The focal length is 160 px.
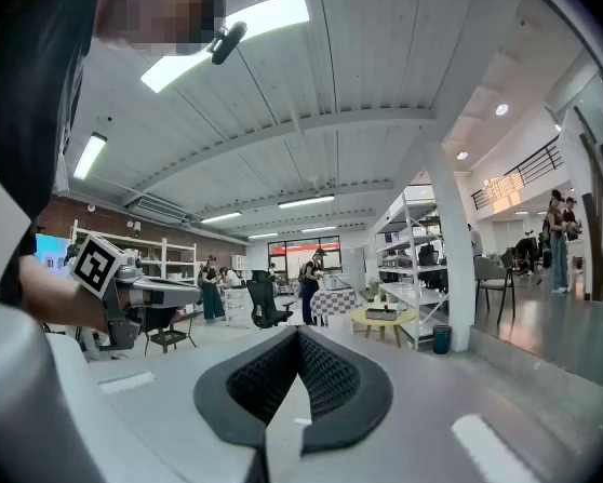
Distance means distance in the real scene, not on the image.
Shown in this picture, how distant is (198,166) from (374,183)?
338.5 centimetres

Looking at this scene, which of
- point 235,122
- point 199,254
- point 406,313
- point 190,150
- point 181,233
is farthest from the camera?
point 199,254

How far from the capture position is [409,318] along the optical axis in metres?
1.07

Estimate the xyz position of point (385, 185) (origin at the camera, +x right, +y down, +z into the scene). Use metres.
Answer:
(1.842, -1.238, 3.280)

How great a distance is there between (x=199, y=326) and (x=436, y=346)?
13.392 ft

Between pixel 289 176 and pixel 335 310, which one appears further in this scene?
pixel 289 176

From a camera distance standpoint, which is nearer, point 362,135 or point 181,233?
point 362,135

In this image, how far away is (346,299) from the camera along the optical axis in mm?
2340

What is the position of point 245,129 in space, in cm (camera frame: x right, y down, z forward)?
(-69.8, -143.2, 177.7)

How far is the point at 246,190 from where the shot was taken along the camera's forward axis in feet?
11.01

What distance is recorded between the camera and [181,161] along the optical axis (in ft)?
6.83

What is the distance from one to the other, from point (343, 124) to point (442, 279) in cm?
250.3

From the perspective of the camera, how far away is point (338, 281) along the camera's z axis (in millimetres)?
2682

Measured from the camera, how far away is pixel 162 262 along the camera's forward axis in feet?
10.15

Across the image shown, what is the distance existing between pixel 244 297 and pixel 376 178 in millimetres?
3909

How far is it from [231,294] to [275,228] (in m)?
2.45

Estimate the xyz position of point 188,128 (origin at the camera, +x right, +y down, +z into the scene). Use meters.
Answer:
(-1.395, -1.425, 1.548)

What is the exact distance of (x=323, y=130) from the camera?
1.68m

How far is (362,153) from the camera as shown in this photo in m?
2.42

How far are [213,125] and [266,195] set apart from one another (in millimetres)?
2092

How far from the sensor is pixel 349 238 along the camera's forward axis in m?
5.41

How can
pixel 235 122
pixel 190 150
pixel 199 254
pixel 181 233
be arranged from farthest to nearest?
pixel 199 254
pixel 181 233
pixel 190 150
pixel 235 122
